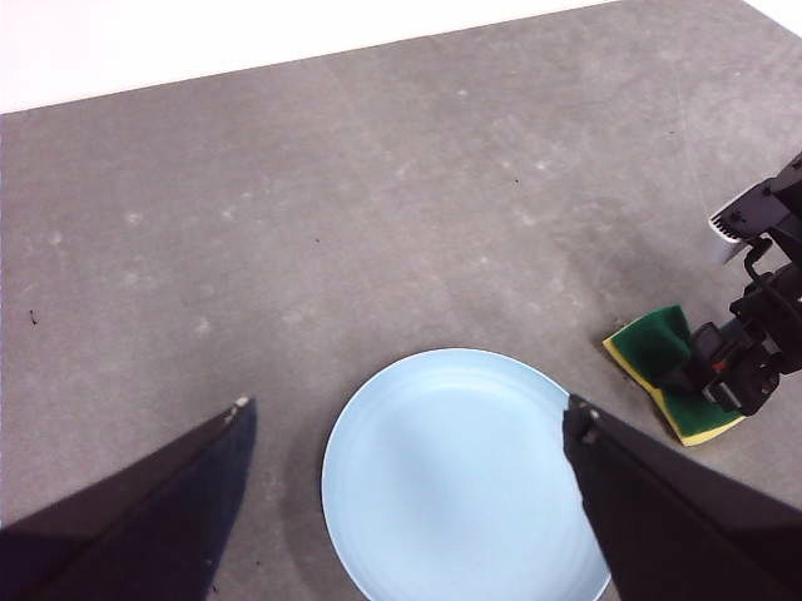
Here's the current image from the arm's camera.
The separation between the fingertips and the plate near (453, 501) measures 283 millimetres.
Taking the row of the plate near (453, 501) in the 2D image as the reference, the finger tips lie above it.
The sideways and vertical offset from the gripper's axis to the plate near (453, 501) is 29 millimetres right and 194 millimetres down.
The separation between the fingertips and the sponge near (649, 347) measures 370 millimetres.
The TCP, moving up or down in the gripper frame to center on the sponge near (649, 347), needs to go 120 millimetres down.
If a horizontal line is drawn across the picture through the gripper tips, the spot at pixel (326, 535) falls below it.
